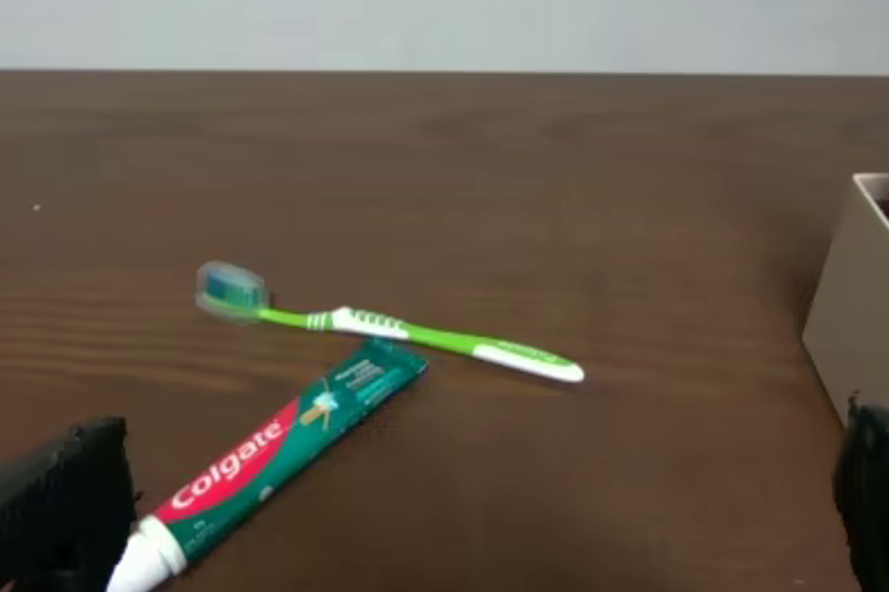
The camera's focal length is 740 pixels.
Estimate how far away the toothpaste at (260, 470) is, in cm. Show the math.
Physical span ≈ 2.1 cm
Opposite edges: (239, 444), (275, 489)
Apparent span = √((275 − 239)² + (489 − 444)²) = 58 px
Depth = focal length × physical span ÷ apparent span = 740 × 2.1 ÷ 58 = 26.8 cm
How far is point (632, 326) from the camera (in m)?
0.359
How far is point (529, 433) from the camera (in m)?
0.304
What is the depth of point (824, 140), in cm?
52.0
